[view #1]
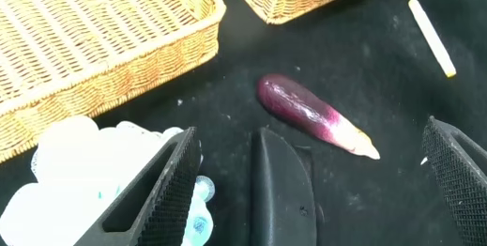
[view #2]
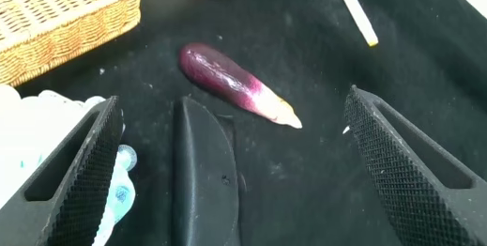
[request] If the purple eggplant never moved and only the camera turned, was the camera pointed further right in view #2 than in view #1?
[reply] yes
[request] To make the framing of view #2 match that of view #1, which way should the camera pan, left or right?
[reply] left
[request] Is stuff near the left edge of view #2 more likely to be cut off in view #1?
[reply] no
